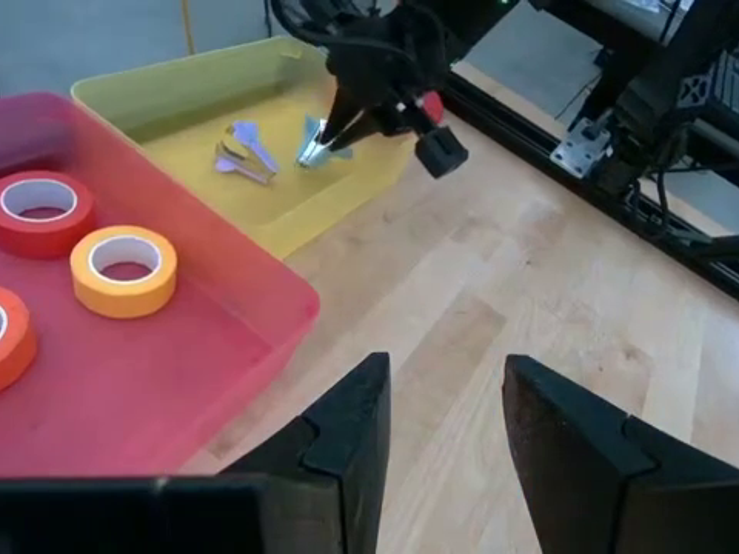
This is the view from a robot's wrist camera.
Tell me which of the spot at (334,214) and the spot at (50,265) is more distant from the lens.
The spot at (334,214)
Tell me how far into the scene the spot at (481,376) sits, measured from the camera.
390 millimetres
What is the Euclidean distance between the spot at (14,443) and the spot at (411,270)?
302 millimetres
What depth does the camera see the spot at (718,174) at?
848 millimetres
